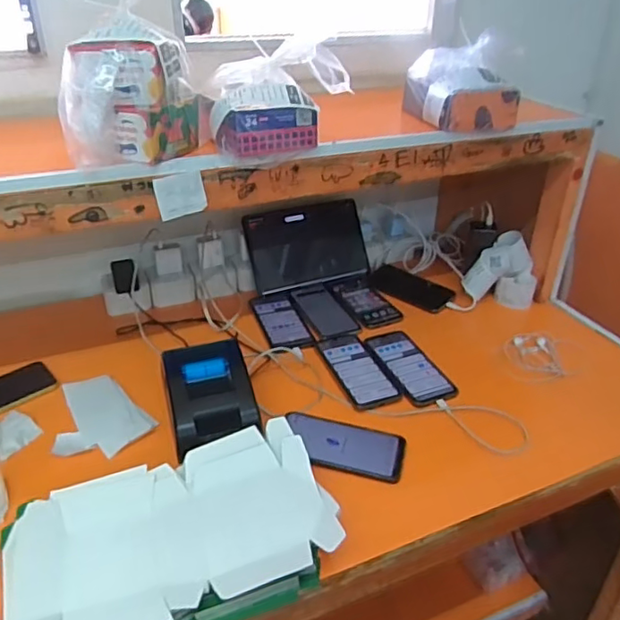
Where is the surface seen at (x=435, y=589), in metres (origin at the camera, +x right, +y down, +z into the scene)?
(0.273, 0.606, 1.273)

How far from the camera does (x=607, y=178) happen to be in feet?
5.20

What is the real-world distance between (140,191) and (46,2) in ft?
1.33

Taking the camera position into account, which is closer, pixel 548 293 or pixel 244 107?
pixel 244 107

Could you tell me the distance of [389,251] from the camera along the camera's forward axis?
1200 mm

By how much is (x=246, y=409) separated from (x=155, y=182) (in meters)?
0.31

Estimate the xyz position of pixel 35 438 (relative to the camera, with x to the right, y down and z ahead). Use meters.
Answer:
(-0.365, 0.170, 0.765)

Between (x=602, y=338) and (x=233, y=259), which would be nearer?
(x=602, y=338)

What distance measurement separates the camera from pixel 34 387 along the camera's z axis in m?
0.84

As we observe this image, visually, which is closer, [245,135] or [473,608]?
[245,135]

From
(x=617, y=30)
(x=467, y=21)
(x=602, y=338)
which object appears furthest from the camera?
(x=467, y=21)

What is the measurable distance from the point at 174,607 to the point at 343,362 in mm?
441

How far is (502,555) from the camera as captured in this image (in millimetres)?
1263

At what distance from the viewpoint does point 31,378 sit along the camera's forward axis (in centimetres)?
85.5

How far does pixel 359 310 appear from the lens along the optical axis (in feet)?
3.42

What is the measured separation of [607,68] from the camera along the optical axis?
127.7 centimetres

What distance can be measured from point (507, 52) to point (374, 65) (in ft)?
2.05

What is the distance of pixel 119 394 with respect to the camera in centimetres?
82.3

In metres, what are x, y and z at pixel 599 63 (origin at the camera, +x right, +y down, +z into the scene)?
(0.656, -0.558, 1.270)

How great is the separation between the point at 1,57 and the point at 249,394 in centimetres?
64.7

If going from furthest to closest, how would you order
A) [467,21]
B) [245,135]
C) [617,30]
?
1. [467,21]
2. [617,30]
3. [245,135]

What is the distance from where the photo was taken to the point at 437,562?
0.68 meters

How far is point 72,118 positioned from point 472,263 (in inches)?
29.87
